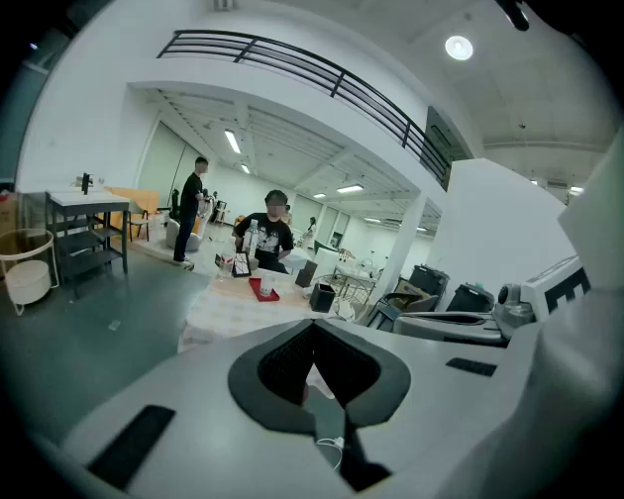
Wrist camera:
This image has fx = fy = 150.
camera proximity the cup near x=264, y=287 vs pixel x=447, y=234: The cup near x=264, y=287
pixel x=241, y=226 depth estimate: 124 cm
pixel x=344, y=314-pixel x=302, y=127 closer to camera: Pixel x=344, y=314
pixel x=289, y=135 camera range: 245 cm
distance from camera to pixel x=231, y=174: 451 cm
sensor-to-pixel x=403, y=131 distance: 203 cm
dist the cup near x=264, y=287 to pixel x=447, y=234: 341 cm
